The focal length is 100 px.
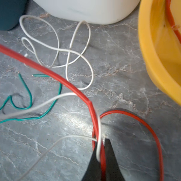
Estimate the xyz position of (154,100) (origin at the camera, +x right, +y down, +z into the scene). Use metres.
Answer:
(0.069, 0.009, 0.102)

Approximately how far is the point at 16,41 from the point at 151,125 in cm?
23.8

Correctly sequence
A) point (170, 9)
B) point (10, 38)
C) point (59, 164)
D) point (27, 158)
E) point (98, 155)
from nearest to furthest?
point (98, 155) → point (170, 9) → point (59, 164) → point (27, 158) → point (10, 38)

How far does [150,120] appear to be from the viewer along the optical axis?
0.335 ft

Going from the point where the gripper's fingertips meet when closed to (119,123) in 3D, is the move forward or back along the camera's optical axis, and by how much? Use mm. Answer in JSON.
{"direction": "forward", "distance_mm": 20}

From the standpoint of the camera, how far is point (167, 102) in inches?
3.80

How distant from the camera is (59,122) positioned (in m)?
0.147

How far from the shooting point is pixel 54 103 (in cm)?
15.1

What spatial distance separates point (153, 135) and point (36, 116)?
0.158 metres

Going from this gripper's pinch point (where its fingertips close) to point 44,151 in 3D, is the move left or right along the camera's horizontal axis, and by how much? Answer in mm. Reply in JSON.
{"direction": "left", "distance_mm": 75}

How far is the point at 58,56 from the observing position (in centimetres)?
15.2

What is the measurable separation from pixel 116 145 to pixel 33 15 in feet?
0.729

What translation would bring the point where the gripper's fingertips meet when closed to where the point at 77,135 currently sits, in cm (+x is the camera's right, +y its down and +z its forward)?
(-2.6, 0.6, 3.9)

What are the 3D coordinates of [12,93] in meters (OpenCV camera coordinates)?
(-0.127, 0.004, 0.185)

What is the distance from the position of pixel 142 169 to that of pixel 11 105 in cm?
20.9

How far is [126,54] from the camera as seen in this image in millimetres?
115

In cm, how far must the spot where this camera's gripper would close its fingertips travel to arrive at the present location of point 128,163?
4.4

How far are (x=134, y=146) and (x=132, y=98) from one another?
0.049m

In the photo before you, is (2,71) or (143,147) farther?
(2,71)

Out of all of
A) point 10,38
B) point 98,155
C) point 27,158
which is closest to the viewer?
point 98,155

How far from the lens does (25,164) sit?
16.7 cm

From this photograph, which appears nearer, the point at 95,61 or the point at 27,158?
the point at 95,61

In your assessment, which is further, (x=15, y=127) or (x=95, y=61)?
(x=15, y=127)

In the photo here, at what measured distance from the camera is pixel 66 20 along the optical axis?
0.150 m

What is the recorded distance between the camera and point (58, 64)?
152 millimetres

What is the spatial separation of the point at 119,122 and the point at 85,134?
0.047 m

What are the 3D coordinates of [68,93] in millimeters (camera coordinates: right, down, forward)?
(-28, 3, 141)
